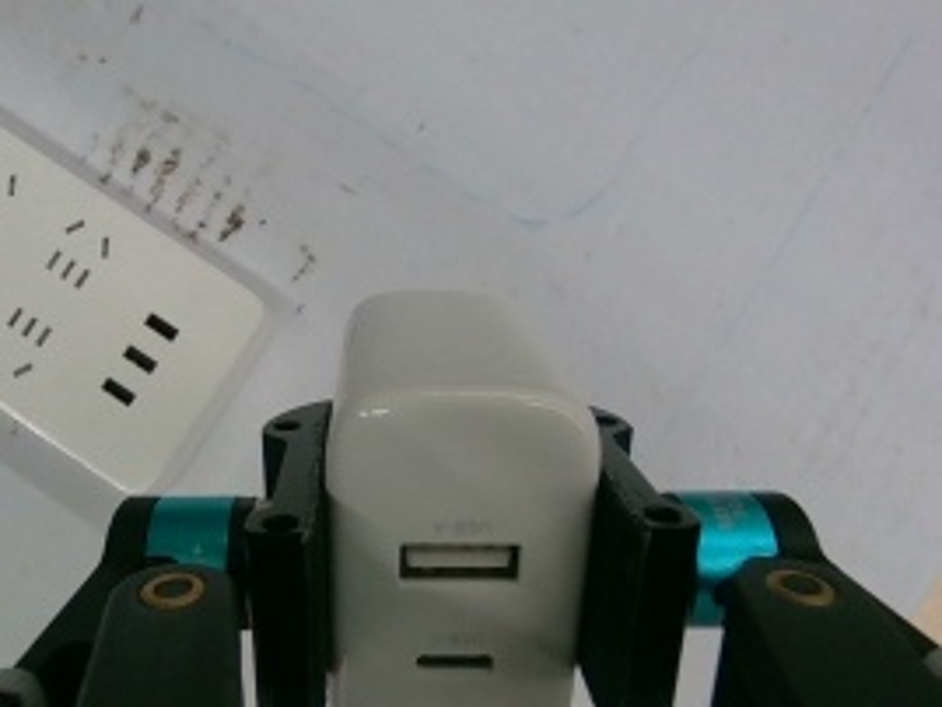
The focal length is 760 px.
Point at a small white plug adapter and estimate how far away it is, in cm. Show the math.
Location: (460, 449)
Edge pixels: (334, 528), (590, 528)
Span in pixels = 590 - 334 = 256 px
True span ≈ 3.0 cm
Depth = focal length · true span / span in pixels = 760 · 3.0 / 256 = 8.9 cm
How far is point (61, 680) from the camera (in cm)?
7.2
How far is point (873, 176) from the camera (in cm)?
30.0
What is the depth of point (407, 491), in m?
0.09
